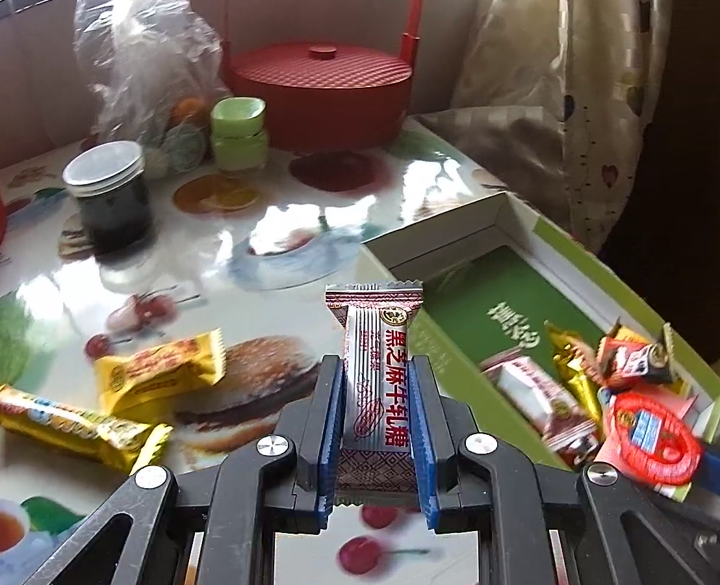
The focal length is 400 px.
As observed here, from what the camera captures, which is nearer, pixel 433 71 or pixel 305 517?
pixel 305 517

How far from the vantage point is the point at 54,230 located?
283 mm

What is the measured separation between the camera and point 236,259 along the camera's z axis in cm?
28.1

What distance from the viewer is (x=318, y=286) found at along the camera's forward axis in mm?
270

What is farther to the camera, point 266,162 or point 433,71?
point 433,71

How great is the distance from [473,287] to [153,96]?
1.092ft

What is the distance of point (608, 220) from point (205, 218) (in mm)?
635

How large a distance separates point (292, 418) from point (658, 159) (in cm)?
89.9

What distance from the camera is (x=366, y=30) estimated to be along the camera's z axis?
533 millimetres

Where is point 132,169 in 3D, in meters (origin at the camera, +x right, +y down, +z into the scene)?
(-0.175, -0.091, 0.259)

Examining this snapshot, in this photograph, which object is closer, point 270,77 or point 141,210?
point 141,210

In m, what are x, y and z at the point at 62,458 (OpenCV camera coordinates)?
(-0.165, 0.095, 0.162)

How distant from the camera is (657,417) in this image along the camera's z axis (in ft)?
0.382

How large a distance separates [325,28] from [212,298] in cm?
46.6

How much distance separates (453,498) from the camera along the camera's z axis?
7.0cm

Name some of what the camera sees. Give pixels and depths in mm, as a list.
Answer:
- jelly cup [654,429]: 113 mm
- dark jar [114,202]: 262 mm
- curtain [569,26]: 464 mm
- plastic bag [140,52]: 274 mm
- red handled basket [322,91]: 349 mm
- green box [439,238]: 290 mm

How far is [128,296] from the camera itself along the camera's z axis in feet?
0.806

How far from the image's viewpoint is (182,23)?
0.297 m
